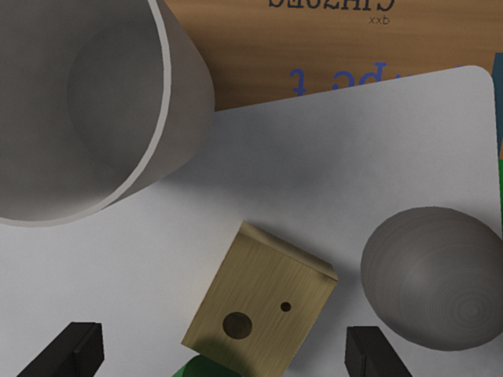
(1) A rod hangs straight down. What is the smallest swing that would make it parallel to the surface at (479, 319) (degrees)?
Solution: 80 degrees
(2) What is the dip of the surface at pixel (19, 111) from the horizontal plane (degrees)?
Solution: 87 degrees
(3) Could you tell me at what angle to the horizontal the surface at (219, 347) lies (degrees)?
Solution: 0 degrees
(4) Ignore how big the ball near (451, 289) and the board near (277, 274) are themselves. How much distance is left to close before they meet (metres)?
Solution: 0.01 m
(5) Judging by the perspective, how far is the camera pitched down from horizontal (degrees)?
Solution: 80 degrees
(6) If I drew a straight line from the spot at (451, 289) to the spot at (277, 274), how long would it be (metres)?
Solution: 0.07 m
